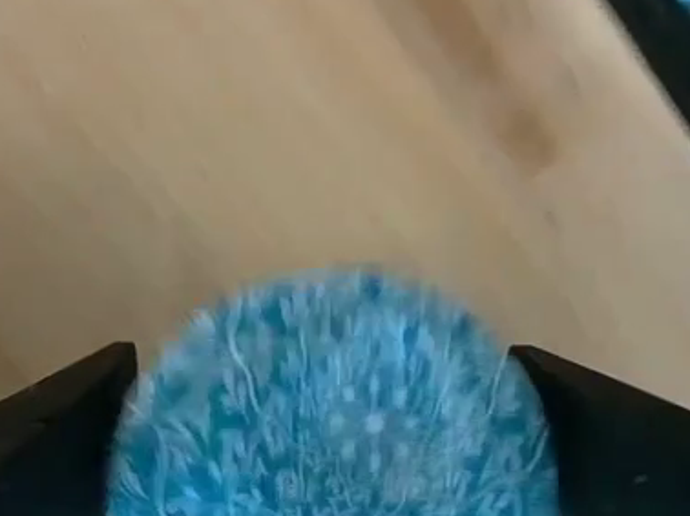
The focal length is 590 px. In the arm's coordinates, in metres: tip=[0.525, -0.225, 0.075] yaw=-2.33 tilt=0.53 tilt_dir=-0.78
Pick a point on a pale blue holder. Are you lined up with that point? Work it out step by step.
Pale blue holder: at (331, 440)
Where the gripper would land: (325, 384)
Error right in the image ≈ -0.002 m
Error up in the image ≈ -0.008 m
Image right, in the arm's axes = (cos(yaw), sin(yaw)) = (cos(-2.33), sin(-2.33)) = (-0.688, -0.725)
Image up, in the arm's axes = (-sin(yaw), cos(yaw)) = (0.725, -0.688)
Move = error right × image right + error up × image up = -0.002 × (-0.688, -0.725) + (-0.008) × (0.725, -0.688) = (-0.004, 0.007) m
Goal = tip + move = (0.525, -0.225) + (-0.004, 0.007) = (0.521, -0.218) m
Distance to move = √((-0.004)² + 0.007²) = 0.008 m
Lined up (within 0.02 m)? 0.008 < 0.02, so yes
